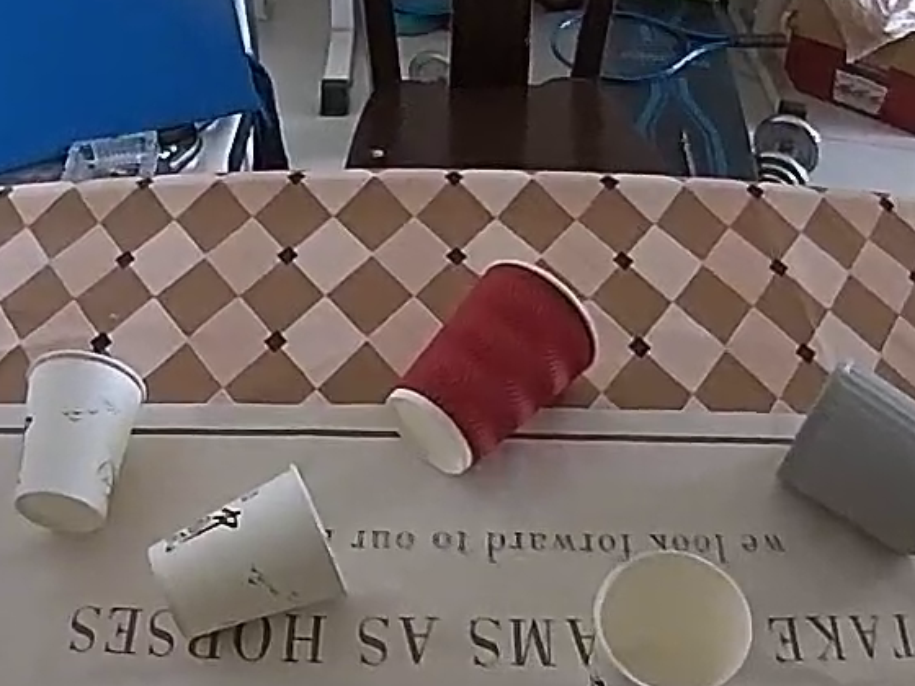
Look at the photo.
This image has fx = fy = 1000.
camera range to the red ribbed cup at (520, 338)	22 inches
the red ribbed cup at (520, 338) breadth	3 inches
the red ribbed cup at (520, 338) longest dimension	5 inches
